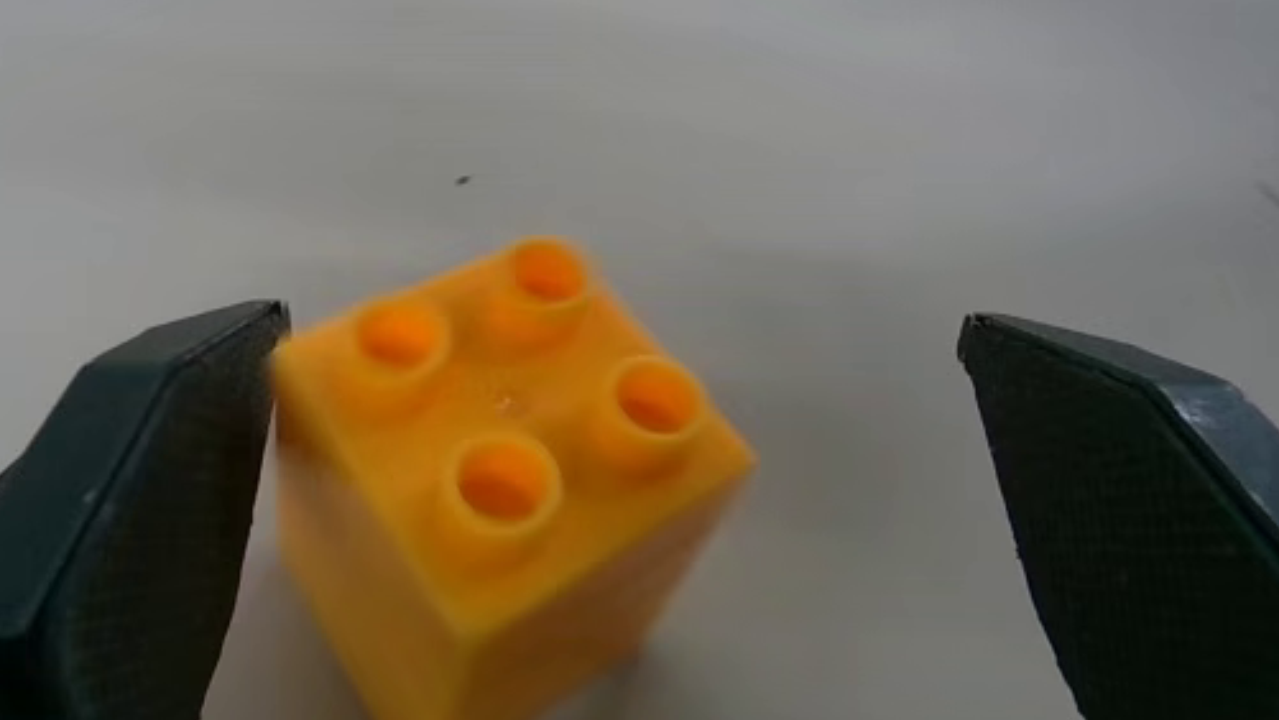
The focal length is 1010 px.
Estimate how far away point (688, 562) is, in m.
0.098
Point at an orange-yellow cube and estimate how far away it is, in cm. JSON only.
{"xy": [509, 478], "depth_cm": 8.4}
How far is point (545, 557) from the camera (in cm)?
8.1
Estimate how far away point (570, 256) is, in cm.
9.7
